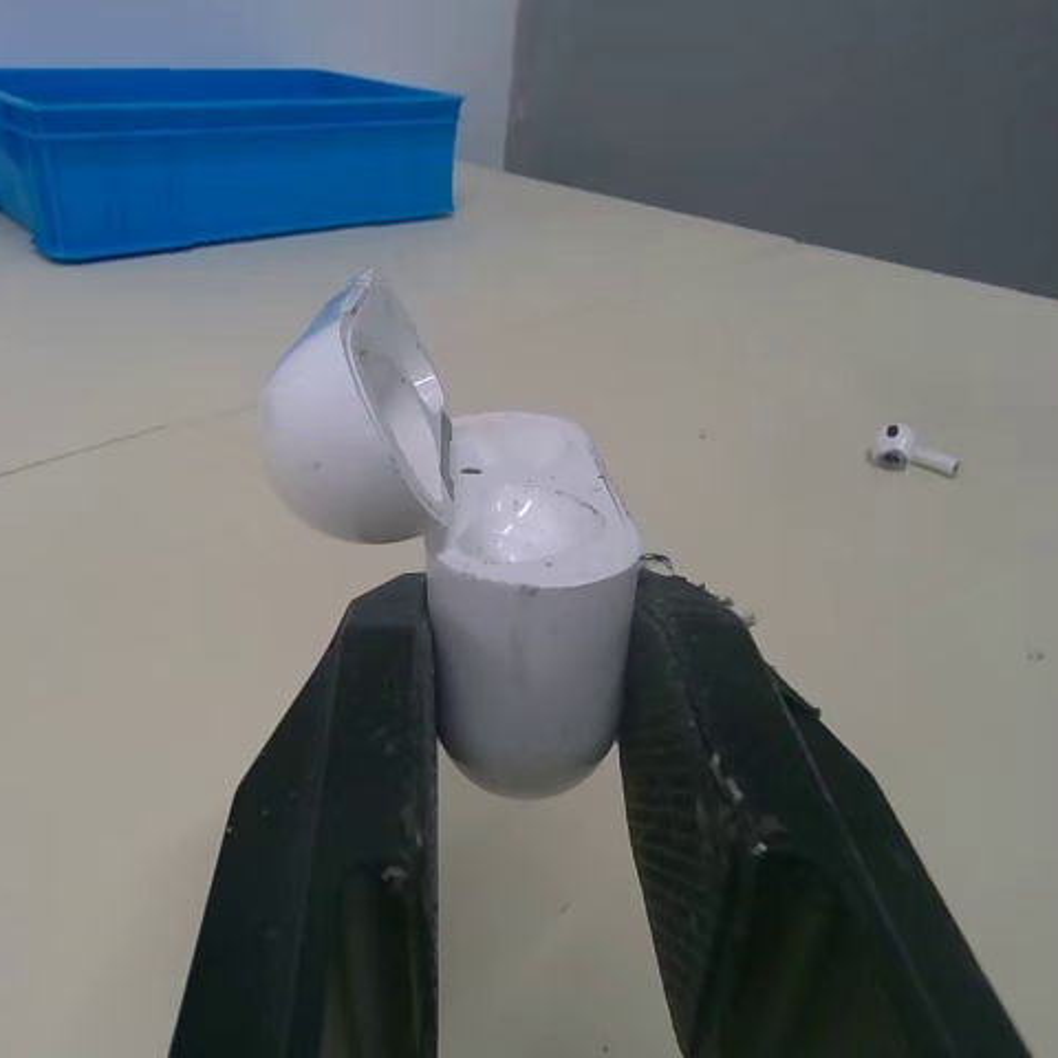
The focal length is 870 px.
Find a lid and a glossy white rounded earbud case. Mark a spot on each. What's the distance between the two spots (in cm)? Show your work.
Lid: pixel (355, 428), depth ≈ 7.4 cm
Glossy white rounded earbud case: pixel (508, 494), depth ≈ 8.3 cm
Offset in the image plane ≈ 1.5 cm
Depth offset = 8.3 - 7.4 = 0.9 cm
Total distance = √(offset in the image plane² + depth offset²) = √(1.5² + 0.9²) = 1.7 cm
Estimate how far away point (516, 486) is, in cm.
8.5
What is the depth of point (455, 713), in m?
0.083
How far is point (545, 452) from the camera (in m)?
0.091
